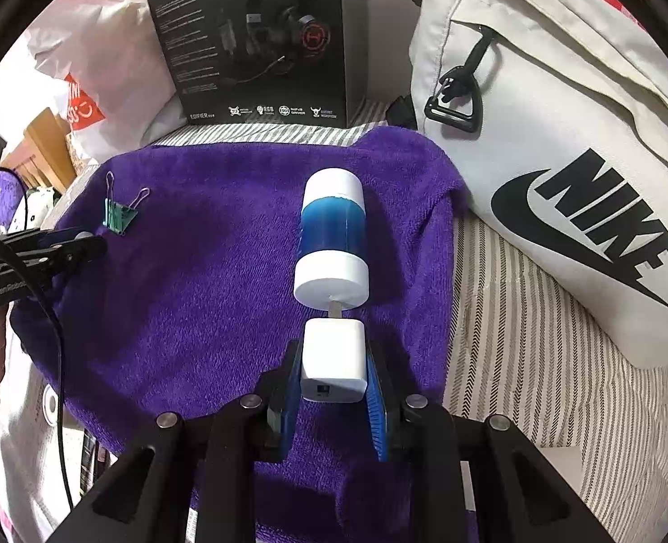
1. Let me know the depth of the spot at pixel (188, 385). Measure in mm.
Roughly 125mm from the viewpoint.
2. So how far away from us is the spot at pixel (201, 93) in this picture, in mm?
The depth is 241mm.
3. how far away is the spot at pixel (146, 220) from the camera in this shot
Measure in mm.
Somewhere near 194mm.
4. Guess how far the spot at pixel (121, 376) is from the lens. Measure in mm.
Around 126mm.
